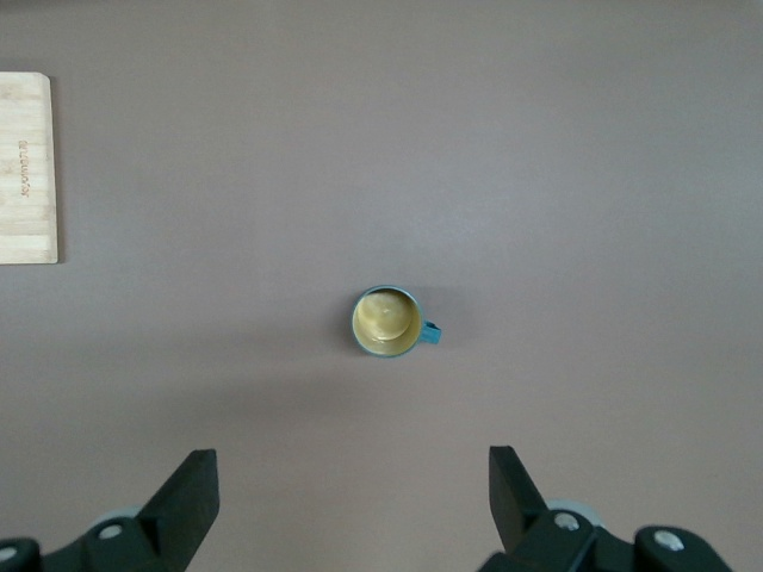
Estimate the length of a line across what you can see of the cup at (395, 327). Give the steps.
Real span ≈ 9.1 cm
Edge pixels: (382, 287), (403, 352)
Span in pixels = sqrt((403 - 382)^2 + (352 - 287)^2) = 68 px
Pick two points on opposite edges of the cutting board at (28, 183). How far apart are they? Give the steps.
Real span ≈ 23.9 cm
Edge pixels: (28, 73), (28, 262)
Span in pixels = 262 - 73 = 189 px
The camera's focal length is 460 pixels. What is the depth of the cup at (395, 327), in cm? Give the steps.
Distance from the camera = focal length * real span / span in pixels = 460 * 9.1 / 68 = 61.6 cm
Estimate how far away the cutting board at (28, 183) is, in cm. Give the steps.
Distance from the camera = focal length * real span / span in pixels = 460 * 23.9 / 189 = 58.2 cm
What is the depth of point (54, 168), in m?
0.593
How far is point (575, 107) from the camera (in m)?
0.610
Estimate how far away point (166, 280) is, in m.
0.608
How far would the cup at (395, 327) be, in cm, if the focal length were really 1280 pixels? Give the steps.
Distance from the camera = focal length * real span / span in pixels = 1280 * 9.1 / 68 = 171.3 cm
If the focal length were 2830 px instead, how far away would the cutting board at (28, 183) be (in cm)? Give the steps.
Distance from the camera = focal length * real span / span in pixels = 2830 * 23.9 / 189 = 357.9 cm
